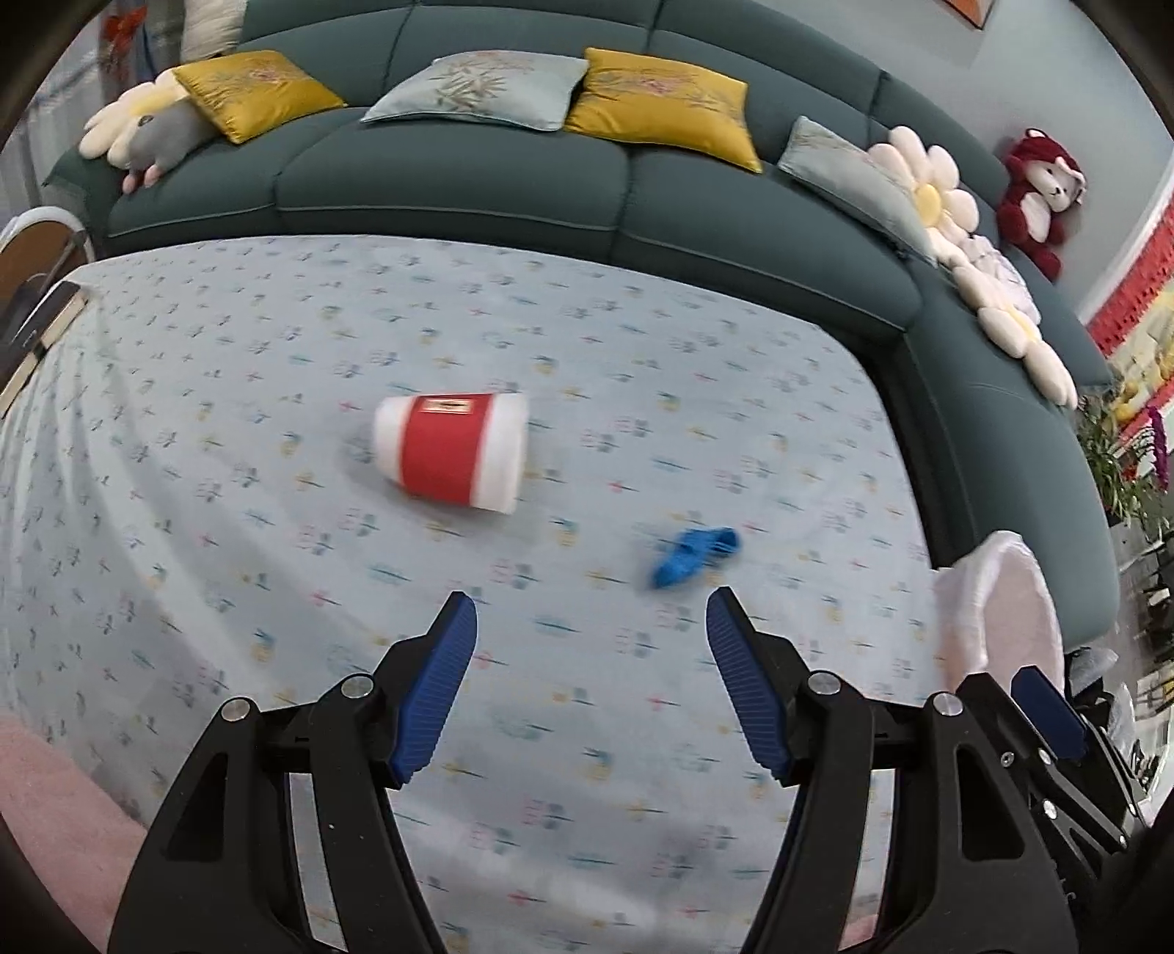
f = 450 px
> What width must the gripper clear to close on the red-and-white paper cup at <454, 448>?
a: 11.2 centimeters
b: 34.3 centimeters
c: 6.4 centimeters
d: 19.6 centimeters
c: 6.4 centimeters
